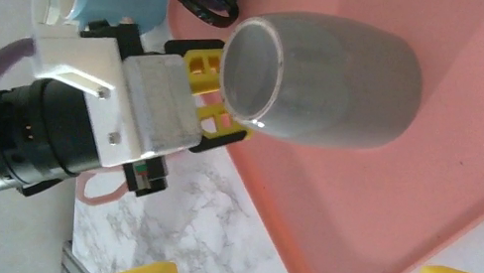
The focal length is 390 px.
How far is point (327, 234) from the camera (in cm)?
28.8
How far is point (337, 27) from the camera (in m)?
0.20
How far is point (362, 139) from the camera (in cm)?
23.8
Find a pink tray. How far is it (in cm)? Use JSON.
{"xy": [475, 89], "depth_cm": 21.5}
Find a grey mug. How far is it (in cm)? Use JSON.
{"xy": [326, 80], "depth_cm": 19.3}
